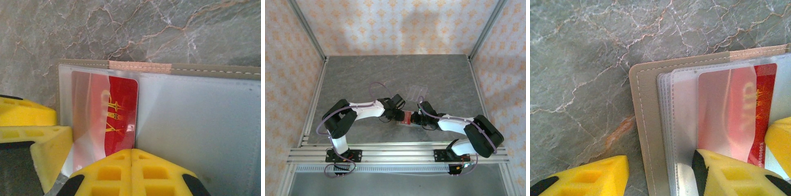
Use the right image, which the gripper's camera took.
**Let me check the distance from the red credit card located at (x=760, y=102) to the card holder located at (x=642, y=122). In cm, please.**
7.6 centimetres

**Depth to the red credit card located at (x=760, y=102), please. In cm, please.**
10.2 centimetres

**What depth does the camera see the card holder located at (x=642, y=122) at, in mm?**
90 millimetres

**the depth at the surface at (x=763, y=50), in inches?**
4.0 inches

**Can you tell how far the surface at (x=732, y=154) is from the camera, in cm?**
10.4 centimetres

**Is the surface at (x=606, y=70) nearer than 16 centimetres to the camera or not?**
Yes

